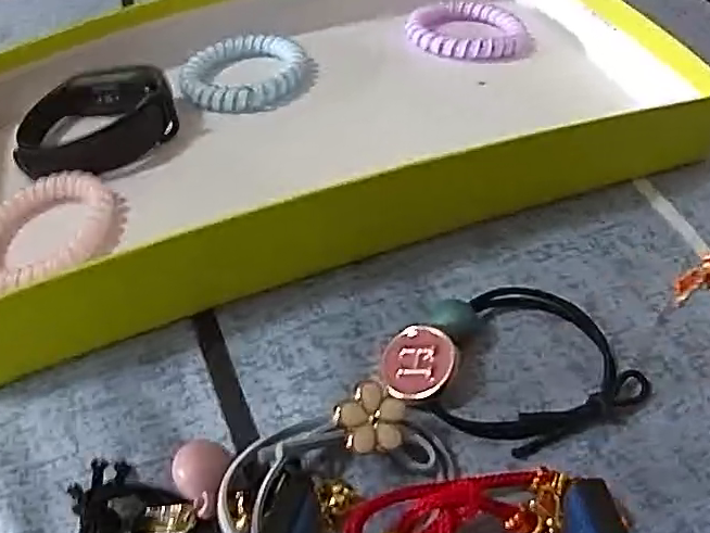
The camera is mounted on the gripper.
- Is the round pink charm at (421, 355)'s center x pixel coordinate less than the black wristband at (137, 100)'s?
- No.
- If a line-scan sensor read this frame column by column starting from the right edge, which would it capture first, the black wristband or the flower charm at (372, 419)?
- The flower charm.
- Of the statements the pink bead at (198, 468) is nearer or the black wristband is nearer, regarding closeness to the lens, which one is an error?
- The black wristband is nearer.
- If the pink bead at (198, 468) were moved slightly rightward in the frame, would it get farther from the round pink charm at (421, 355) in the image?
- No.
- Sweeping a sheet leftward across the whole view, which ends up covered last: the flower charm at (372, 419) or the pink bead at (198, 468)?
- The pink bead.
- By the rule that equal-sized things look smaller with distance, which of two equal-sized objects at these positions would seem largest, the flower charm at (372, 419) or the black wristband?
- The flower charm.
